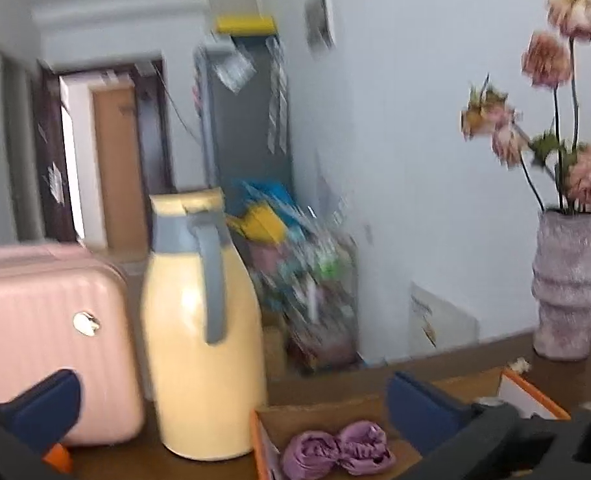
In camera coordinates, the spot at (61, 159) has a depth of 395.1 cm.
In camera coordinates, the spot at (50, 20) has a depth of 371.2 cm.
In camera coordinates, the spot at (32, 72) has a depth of 352.5 cm.
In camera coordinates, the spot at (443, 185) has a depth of 146.5 cm.
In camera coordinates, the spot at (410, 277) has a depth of 174.3 cm.
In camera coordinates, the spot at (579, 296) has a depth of 66.8 cm.
